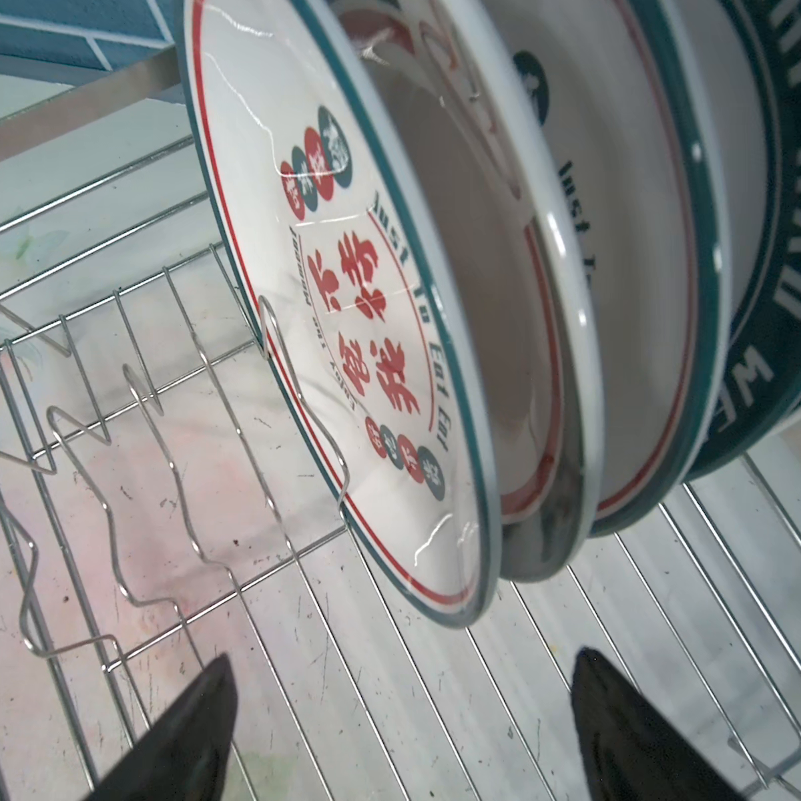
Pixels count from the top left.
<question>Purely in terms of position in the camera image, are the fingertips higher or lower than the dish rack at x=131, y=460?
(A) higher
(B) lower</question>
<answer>B</answer>
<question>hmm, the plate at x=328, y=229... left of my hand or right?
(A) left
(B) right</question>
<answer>A</answer>
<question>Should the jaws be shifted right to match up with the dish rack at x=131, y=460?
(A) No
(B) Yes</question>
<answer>A</answer>
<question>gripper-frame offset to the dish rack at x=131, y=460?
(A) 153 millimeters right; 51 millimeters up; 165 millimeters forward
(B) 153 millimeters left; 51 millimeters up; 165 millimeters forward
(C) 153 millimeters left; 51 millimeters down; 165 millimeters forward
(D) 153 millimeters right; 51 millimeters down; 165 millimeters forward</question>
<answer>C</answer>
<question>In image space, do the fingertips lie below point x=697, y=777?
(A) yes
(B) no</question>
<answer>B</answer>
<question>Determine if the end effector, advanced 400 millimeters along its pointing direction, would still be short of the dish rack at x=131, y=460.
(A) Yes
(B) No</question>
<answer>B</answer>
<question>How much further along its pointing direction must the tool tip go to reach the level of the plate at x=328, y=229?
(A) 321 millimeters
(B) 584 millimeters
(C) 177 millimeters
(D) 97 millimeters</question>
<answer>D</answer>
